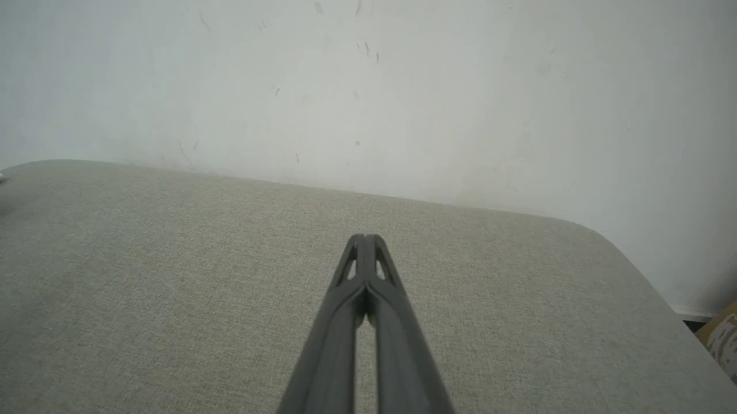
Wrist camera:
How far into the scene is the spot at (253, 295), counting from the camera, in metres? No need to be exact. 0.26 m
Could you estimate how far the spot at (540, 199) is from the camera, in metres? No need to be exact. 0.53 m
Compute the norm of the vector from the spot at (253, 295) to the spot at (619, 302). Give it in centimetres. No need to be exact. 39 cm
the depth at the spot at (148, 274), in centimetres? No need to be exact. 27 cm
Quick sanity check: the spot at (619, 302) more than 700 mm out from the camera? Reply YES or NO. NO
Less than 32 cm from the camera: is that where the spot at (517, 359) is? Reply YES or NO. YES
